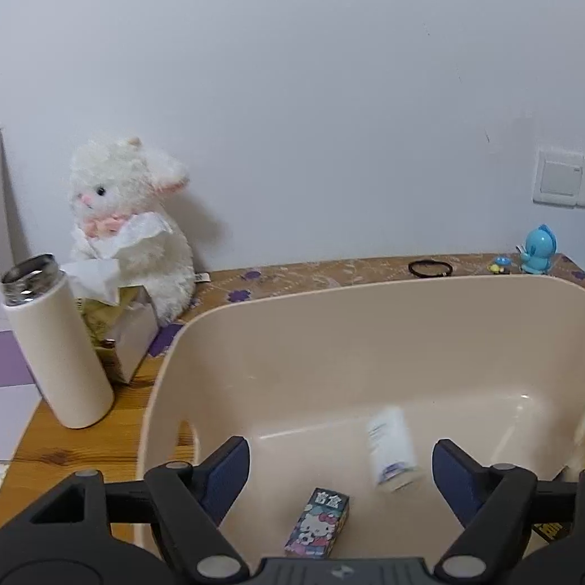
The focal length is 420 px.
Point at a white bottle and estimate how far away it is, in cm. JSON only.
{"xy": [391, 448], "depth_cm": 31.0}
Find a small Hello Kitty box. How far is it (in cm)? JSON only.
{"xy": [318, 523], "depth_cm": 23.8}
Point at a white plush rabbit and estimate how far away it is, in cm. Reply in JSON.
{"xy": [135, 221], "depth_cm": 40.7}
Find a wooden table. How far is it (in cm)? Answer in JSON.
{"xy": [62, 456], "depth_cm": 30.3}
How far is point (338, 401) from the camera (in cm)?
33.0
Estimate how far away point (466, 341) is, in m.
0.320
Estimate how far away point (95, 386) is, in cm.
33.1
